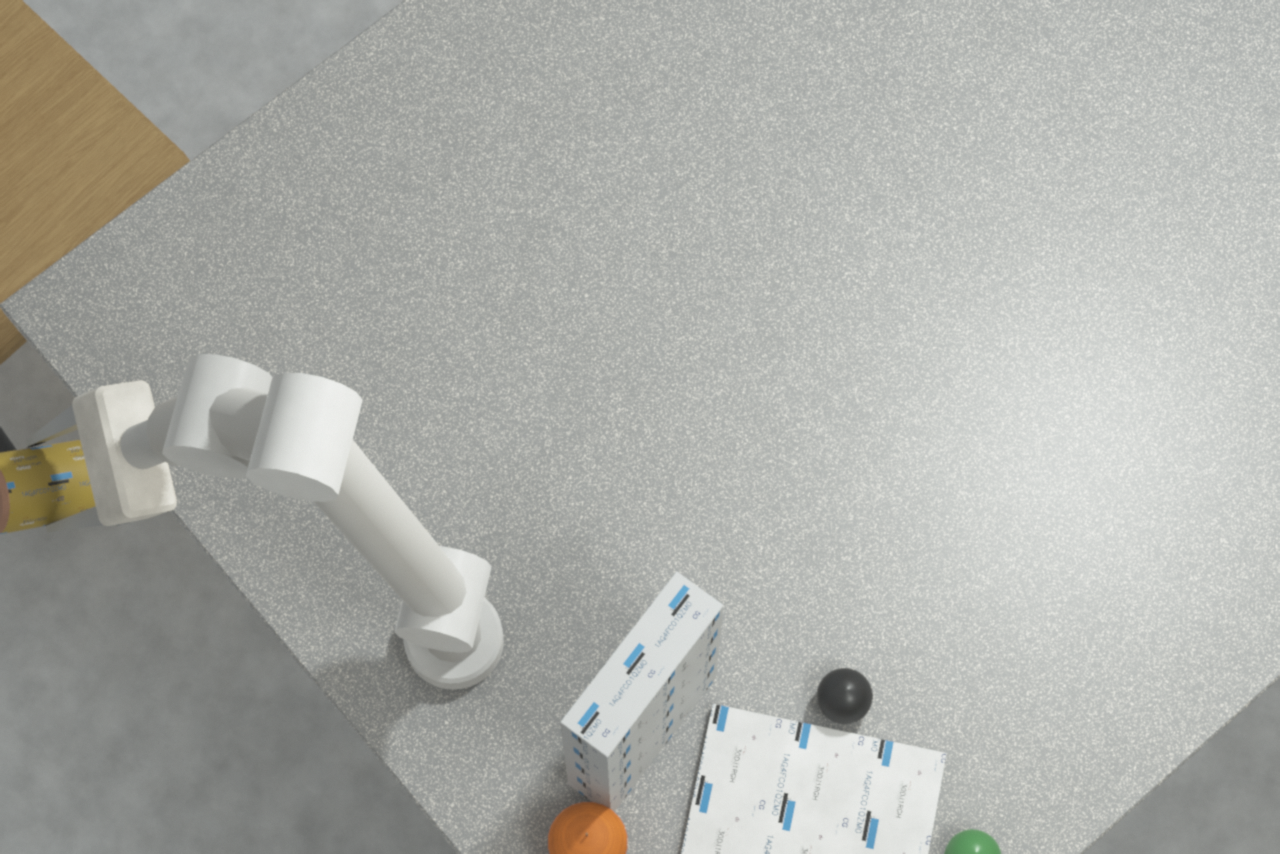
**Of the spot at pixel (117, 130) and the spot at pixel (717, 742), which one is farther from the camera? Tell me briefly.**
The spot at pixel (117, 130) sits farther back.

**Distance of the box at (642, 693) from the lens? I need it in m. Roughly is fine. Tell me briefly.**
Approximately 2.5 m.

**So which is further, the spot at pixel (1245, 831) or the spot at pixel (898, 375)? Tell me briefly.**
The farther one is the spot at pixel (1245, 831).

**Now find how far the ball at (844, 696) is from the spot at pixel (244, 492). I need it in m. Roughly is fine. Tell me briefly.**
Around 0.7 m, point to point.

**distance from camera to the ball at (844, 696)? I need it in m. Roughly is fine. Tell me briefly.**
The camera is 2.7 m from the ball at (844, 696).

